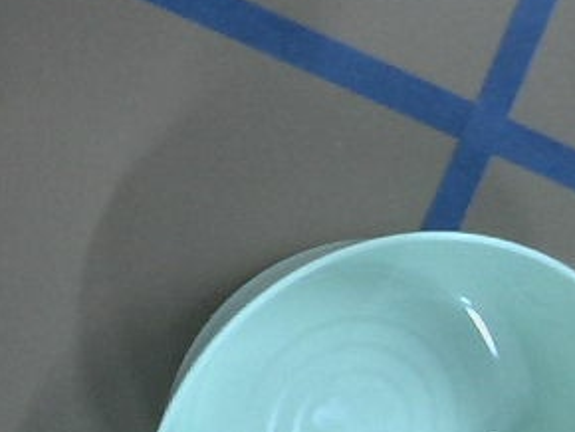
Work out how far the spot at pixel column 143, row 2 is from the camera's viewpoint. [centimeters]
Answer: The spot at pixel column 143, row 2 sits about 21.1cm away.
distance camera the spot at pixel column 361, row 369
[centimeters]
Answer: I'd say 23.7cm.
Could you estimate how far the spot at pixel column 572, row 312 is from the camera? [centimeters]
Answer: Its depth is about 21.3cm.
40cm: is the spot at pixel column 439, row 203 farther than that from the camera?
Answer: no
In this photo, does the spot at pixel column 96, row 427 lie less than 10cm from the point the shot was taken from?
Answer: no
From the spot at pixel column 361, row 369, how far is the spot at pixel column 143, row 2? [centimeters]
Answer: I get 10.5cm.
